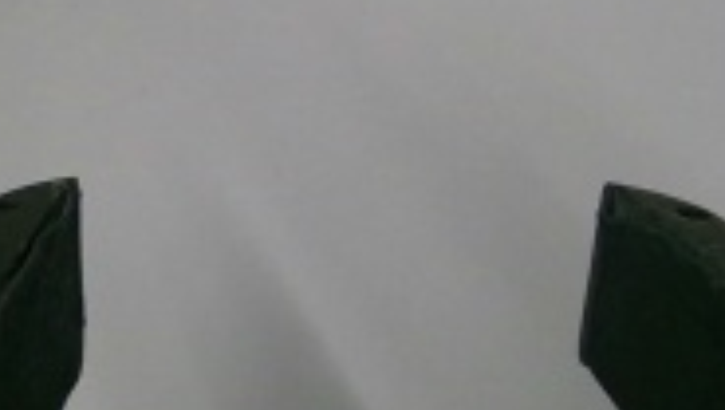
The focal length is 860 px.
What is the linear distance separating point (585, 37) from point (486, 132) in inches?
1.43

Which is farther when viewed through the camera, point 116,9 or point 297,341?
point 116,9

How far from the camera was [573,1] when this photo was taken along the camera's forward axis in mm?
210

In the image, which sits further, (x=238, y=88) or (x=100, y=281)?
(x=238, y=88)

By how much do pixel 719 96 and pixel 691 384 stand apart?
0.13 m

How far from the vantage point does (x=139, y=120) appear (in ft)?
0.63

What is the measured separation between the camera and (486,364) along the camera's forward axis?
162mm

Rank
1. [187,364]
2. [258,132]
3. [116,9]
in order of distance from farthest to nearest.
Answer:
[116,9], [258,132], [187,364]

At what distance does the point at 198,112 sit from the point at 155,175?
0.062ft

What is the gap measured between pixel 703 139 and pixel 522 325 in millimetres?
59

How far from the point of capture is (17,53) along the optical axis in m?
0.20

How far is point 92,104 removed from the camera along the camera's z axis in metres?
0.19

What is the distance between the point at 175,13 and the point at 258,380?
0.10m

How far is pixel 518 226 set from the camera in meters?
0.18

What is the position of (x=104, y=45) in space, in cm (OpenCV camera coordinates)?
(-6.4, -3.9, 20.4)

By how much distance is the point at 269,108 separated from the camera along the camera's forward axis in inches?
7.62

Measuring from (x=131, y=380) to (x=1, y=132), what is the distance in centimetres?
7.1

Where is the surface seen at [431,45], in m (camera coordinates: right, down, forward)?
(0.015, -0.037, 0.203)

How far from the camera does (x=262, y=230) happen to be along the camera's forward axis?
0.580ft

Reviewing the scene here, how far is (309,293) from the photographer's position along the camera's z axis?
0.556 ft

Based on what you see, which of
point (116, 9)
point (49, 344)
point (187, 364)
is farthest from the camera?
point (116, 9)

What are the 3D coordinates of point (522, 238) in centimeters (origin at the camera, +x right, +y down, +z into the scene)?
(3.1, 0.6, 17.6)
